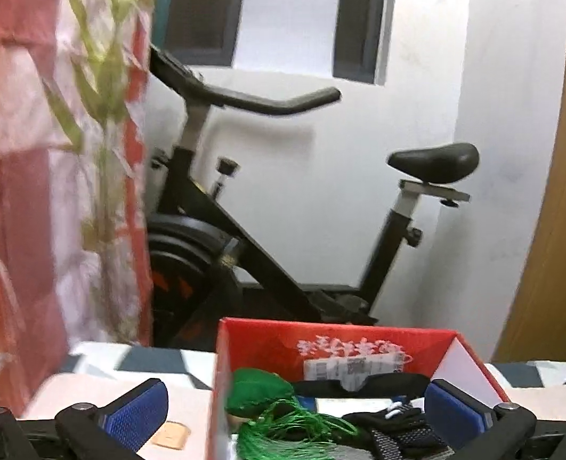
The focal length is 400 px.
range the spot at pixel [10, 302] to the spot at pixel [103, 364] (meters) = 0.20
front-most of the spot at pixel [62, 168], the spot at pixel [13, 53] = spot at pixel [13, 53]
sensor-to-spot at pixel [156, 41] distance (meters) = 1.28
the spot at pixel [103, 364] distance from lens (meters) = 0.53
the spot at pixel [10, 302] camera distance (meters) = 0.39
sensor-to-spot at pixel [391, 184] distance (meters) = 1.30
